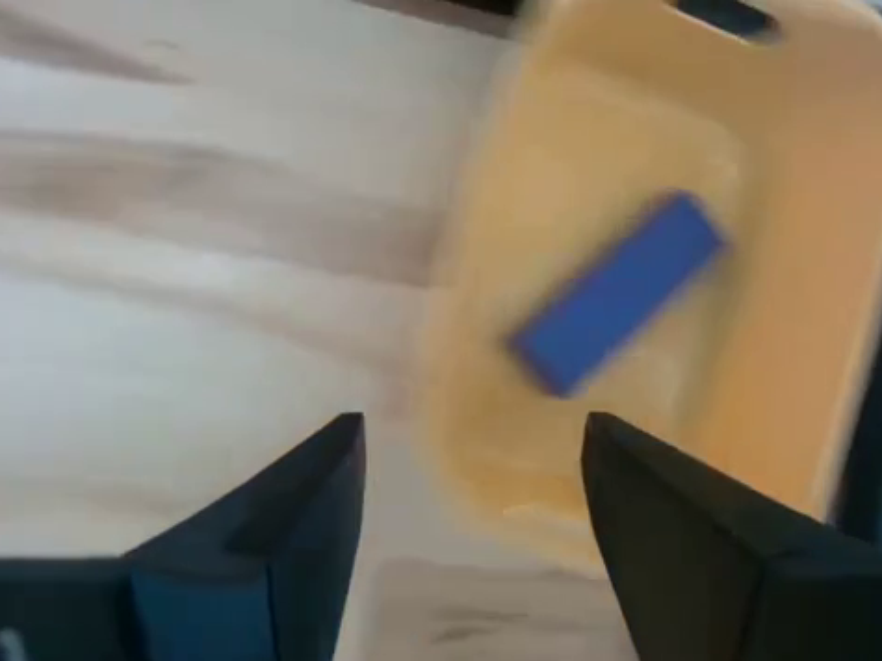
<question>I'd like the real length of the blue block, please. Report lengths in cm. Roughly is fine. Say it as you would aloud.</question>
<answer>Eight centimetres.</answer>
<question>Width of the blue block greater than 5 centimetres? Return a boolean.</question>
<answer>False</answer>
